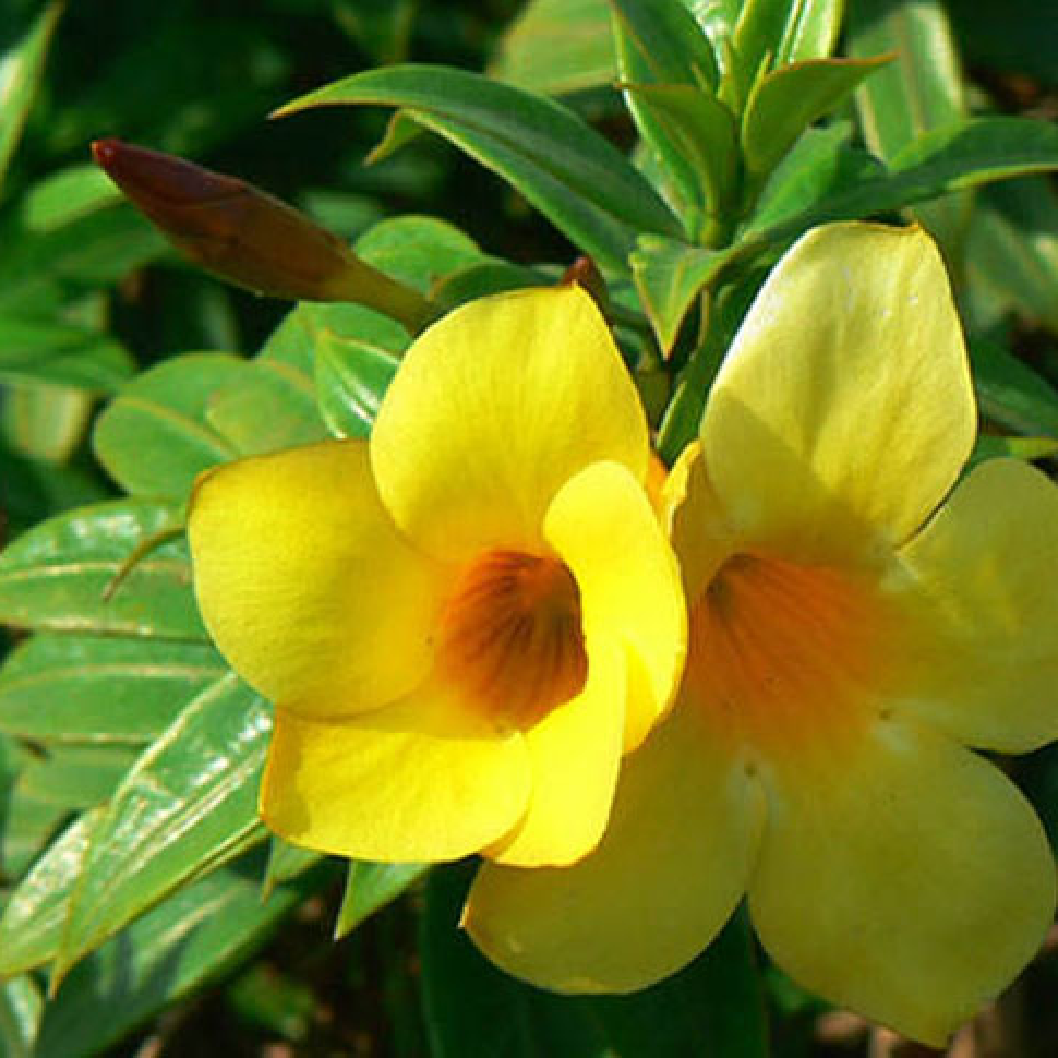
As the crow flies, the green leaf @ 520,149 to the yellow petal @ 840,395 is 5.4 centimeters.
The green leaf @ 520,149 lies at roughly 31.7 centimeters from the camera.
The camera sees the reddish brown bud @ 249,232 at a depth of 30.6 centimeters.
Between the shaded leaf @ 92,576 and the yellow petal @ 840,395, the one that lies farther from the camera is the shaded leaf.
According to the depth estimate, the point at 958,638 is 28.9 centimeters from the camera.
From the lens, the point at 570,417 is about 27.6 centimeters away.
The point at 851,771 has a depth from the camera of 29.1 centimeters.
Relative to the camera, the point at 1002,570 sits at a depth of 28.6 centimeters.
